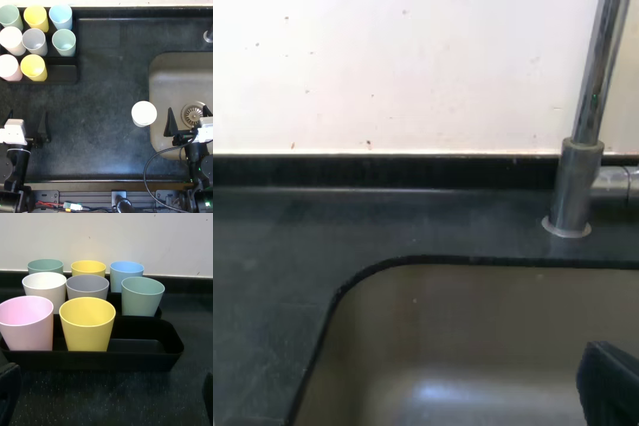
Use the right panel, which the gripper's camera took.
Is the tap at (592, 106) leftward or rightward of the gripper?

right

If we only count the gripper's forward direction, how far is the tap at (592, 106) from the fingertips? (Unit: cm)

The tap at (592, 106) is 28.1 cm ahead.

